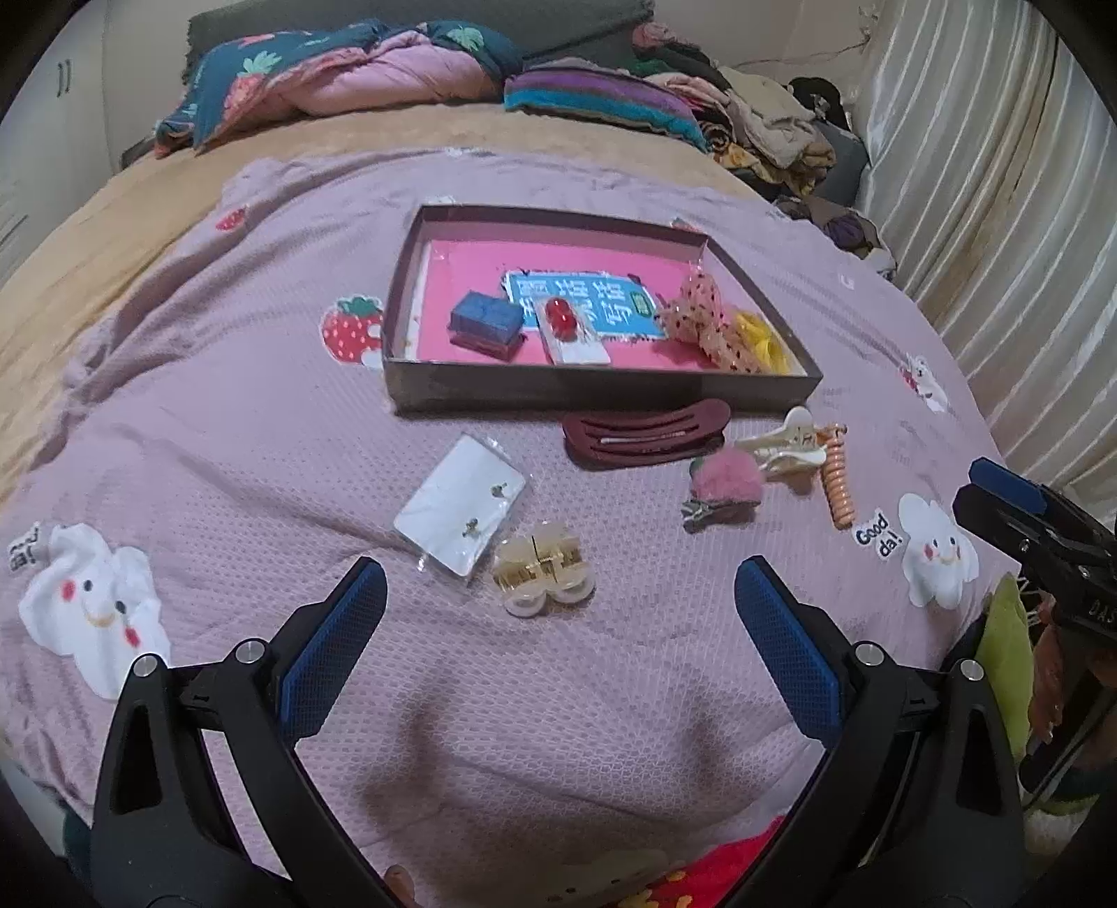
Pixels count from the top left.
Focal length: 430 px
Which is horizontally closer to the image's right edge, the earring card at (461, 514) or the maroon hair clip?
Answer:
The maroon hair clip.
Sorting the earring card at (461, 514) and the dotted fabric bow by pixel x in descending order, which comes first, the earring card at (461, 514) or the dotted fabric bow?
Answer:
The dotted fabric bow.
